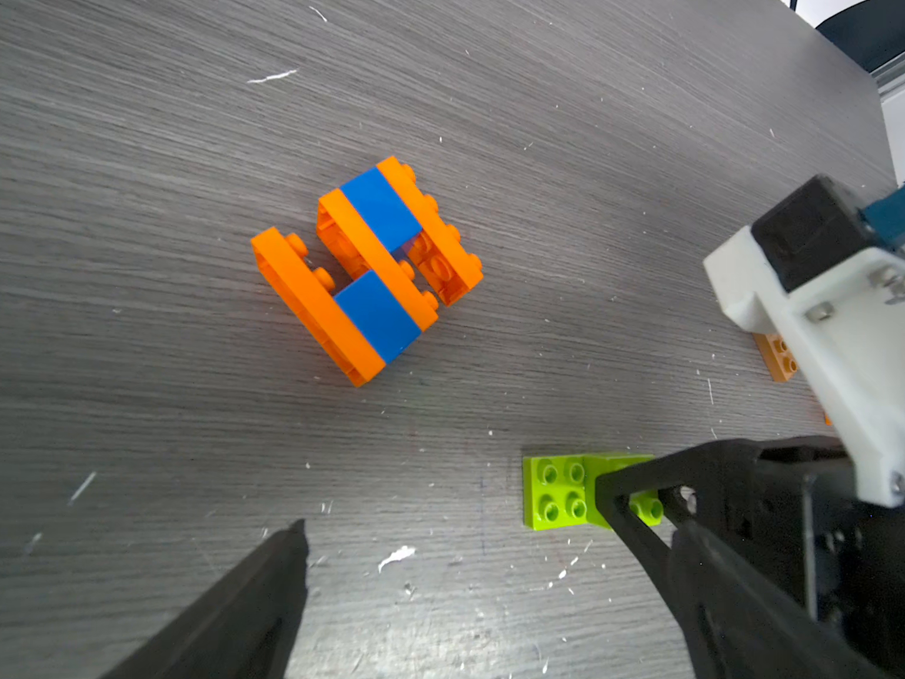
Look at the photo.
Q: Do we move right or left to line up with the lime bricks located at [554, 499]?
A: Right, judging by the image.
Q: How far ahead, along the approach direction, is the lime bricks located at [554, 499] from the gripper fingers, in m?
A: Around 0.078 m forward.
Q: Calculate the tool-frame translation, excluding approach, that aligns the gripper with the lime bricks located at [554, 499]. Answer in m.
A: The gripper should go 0.037 m right and 0.071 m down.
